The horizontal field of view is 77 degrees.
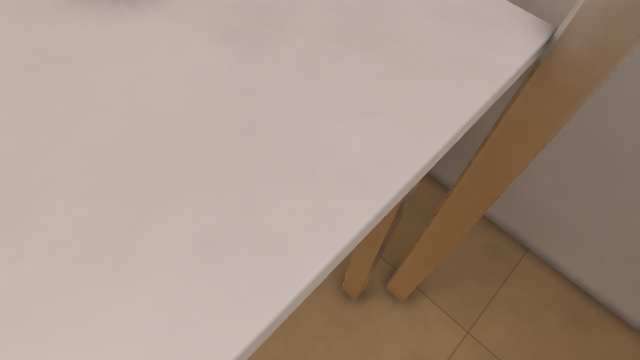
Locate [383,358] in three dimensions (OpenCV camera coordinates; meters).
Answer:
(0.159, 0.447, 1.013)

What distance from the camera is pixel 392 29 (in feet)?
1.184

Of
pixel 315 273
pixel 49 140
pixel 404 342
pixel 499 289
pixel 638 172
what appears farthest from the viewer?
pixel 499 289

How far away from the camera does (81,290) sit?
9.43 inches

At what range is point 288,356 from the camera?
3.306 ft

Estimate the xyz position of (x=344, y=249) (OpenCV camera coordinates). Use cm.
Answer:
(1.6, 4.5, 26.1)

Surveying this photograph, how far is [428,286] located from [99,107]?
98.8cm

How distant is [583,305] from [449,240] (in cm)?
66.8

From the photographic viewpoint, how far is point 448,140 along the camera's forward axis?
0.304 m

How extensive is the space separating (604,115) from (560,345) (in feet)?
2.033

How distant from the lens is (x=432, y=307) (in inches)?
42.50

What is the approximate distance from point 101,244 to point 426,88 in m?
0.261

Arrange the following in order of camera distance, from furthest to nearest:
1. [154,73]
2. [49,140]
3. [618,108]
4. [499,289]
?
[499,289]
[618,108]
[154,73]
[49,140]

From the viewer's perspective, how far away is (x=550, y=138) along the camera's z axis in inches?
16.98

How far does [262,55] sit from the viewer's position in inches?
13.36

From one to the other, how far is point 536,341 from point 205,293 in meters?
1.079

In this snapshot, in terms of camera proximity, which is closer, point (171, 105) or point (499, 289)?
point (171, 105)

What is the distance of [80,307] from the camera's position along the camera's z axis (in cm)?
23.5

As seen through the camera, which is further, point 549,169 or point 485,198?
point 549,169

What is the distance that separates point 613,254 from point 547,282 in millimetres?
204

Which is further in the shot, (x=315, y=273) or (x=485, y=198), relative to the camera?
(x=485, y=198)

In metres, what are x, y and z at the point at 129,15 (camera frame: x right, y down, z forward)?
(-0.168, -0.145, 0.358)

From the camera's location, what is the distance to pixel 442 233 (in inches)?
27.83
